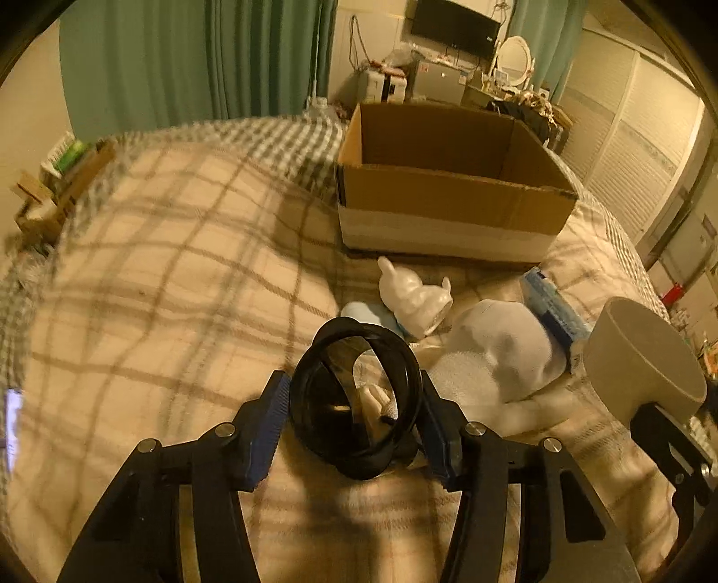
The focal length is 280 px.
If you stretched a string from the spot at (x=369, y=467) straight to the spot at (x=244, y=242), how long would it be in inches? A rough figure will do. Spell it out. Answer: seven inches
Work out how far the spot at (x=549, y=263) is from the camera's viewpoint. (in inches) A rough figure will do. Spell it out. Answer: ten inches
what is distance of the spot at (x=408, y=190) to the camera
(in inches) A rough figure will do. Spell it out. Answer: eight inches
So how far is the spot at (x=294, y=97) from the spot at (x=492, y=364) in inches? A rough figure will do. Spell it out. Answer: ninety-three inches
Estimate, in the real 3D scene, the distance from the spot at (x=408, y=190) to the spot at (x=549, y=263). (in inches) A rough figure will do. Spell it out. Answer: seven inches
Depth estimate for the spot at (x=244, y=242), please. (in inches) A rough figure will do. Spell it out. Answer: eight inches
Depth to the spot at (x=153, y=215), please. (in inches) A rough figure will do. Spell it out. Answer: seven inches
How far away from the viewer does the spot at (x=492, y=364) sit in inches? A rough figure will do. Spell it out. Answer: six inches
